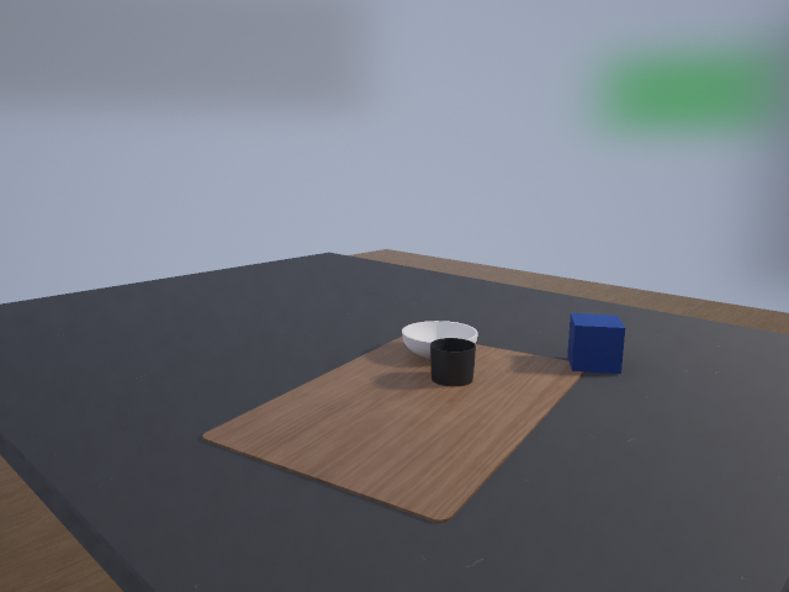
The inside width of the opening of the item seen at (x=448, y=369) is 4.9 centimetres.
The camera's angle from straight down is 76°.
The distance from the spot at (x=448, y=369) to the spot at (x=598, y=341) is 18.5 centimetres.
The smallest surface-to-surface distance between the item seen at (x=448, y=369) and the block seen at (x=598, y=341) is 12.1 centimetres.
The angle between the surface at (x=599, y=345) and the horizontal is 90°.
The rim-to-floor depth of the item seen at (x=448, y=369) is 3.3 centimetres.
